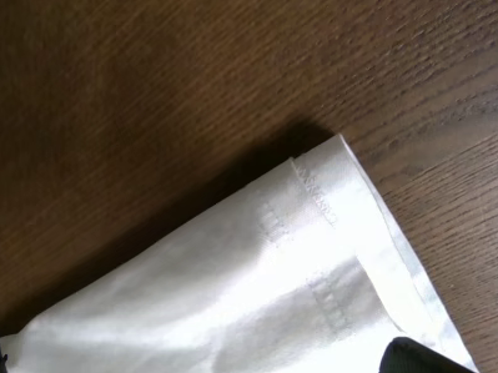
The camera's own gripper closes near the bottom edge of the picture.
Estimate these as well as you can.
the white shirt @ column 258, row 311 along-axis distance ahead of gripper: 61 mm
left/right shift for the white shirt @ column 258, row 311: right: 27 mm
